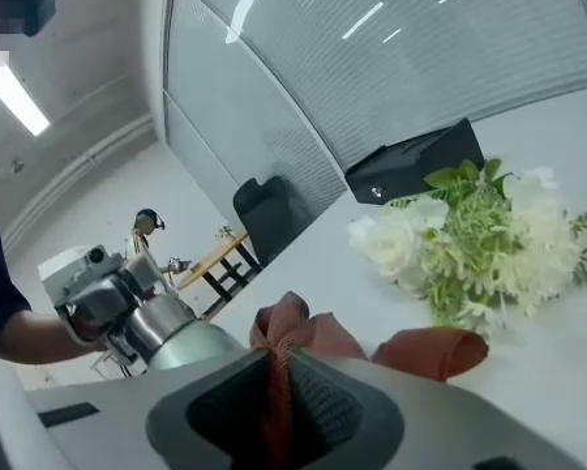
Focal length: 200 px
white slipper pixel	not in frame
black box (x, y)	<416, 161>
